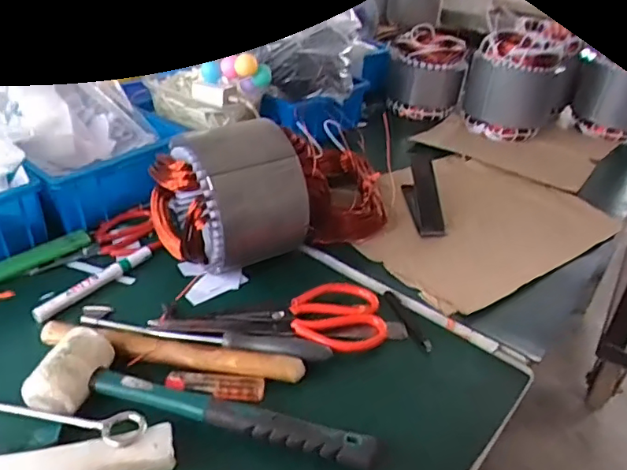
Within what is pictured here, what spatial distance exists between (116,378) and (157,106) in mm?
481

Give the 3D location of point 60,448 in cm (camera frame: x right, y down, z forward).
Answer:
(-19.1, 16.1, 40.7)

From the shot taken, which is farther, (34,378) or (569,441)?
(569,441)

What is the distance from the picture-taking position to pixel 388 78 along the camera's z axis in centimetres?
104.3

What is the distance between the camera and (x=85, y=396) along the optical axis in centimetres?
44.5

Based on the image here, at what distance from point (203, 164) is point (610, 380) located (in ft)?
4.090

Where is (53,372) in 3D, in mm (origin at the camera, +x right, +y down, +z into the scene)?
(-210, 111, 435)

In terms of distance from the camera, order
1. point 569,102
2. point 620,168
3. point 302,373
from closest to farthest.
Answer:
point 302,373 < point 620,168 < point 569,102

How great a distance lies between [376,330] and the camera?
54.3 centimetres

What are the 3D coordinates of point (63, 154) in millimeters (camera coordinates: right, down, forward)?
(-324, -103, 698)

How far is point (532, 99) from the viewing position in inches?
36.35

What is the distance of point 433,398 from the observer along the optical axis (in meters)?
0.523

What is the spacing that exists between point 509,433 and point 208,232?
38.93 inches

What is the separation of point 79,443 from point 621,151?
0.918m

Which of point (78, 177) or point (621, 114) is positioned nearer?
point (78, 177)

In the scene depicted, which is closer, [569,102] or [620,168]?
[620,168]

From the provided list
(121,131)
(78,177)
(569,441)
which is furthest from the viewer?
(569,441)

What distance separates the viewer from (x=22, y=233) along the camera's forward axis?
616 mm

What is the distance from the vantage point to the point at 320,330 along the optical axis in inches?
21.35

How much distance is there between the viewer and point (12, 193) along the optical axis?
590 mm

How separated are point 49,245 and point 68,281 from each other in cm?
6.4

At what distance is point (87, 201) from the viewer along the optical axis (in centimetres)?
65.0

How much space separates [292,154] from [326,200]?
0.074 metres
